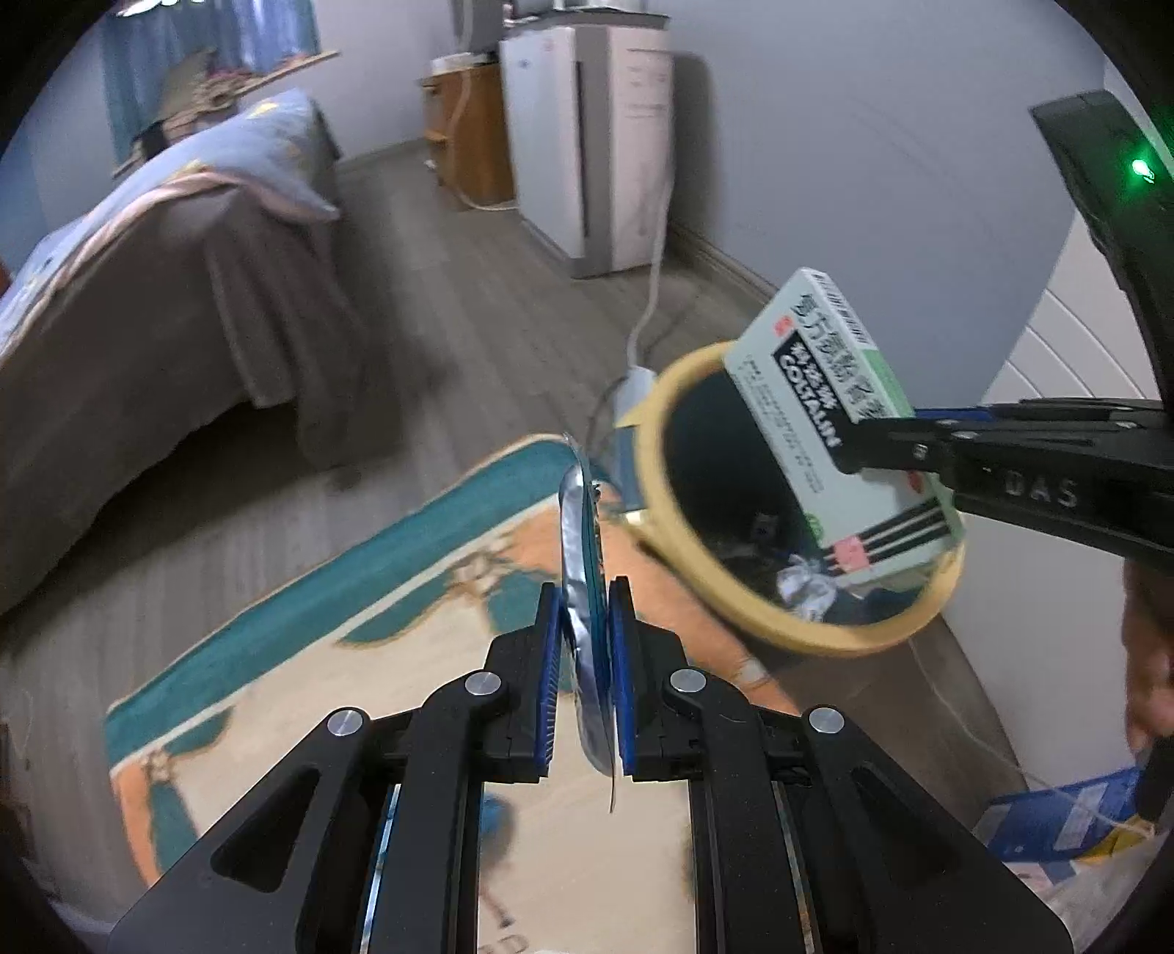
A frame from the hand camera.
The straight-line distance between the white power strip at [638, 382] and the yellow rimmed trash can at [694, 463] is 9.5 in.
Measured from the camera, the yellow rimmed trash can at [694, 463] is 15.8 in away.
